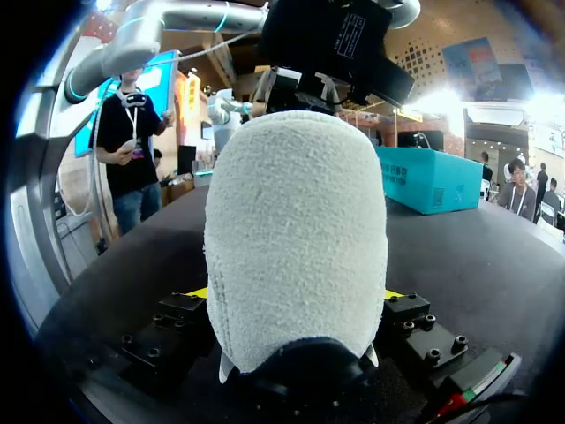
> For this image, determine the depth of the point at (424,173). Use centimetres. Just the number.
32.1
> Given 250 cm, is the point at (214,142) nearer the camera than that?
yep
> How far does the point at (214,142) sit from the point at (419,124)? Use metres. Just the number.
5.975
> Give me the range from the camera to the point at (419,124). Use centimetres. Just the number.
443.5
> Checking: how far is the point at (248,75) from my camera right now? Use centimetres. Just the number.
460.7
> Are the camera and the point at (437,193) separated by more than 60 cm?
nope
